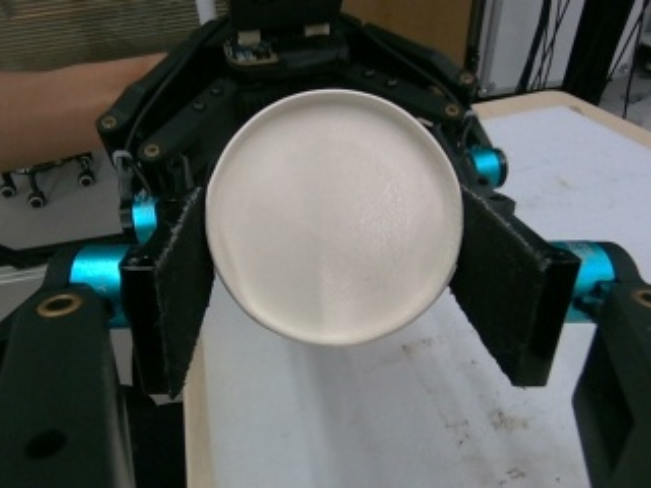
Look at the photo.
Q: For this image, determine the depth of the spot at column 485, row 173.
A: 15.8 cm
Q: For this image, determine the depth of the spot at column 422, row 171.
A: 9.5 cm
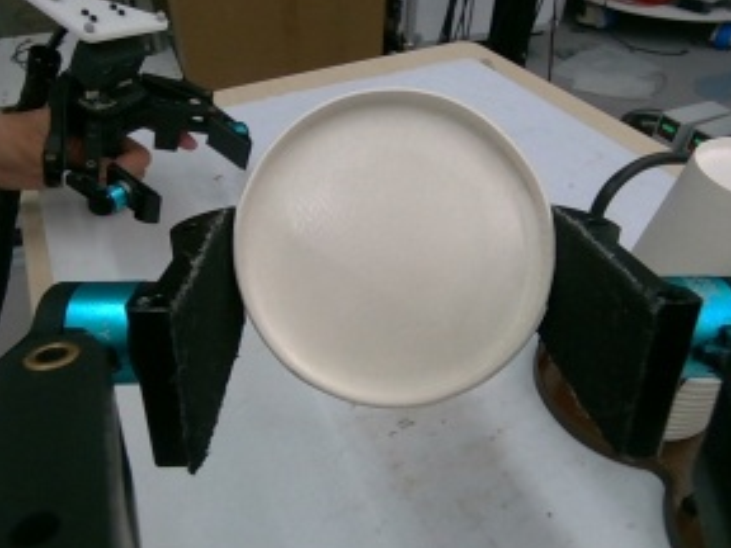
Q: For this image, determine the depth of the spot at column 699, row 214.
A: 22.2 cm
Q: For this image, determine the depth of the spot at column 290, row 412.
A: 30.7 cm
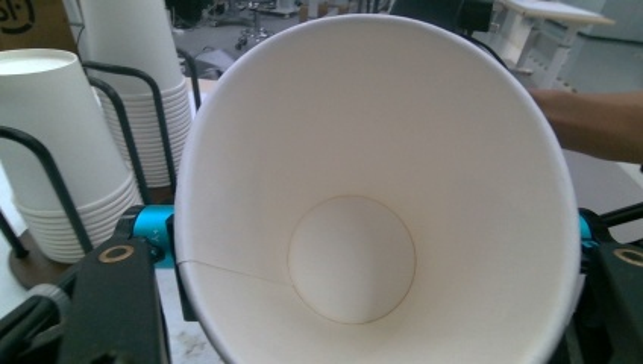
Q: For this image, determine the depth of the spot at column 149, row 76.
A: 25.6 cm
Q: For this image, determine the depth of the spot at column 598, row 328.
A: 6.6 cm
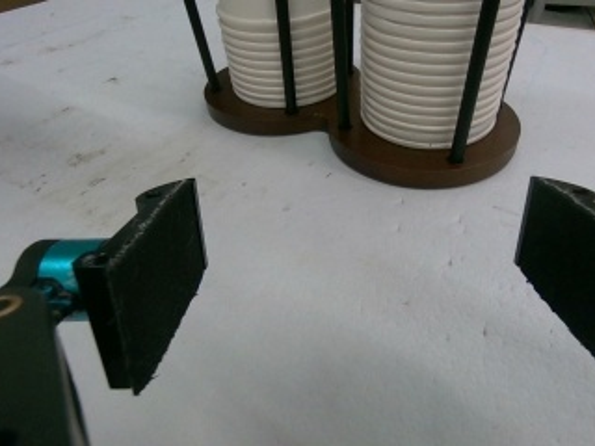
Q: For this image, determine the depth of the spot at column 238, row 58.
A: 23.9 cm
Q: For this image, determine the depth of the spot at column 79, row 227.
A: 20.3 cm
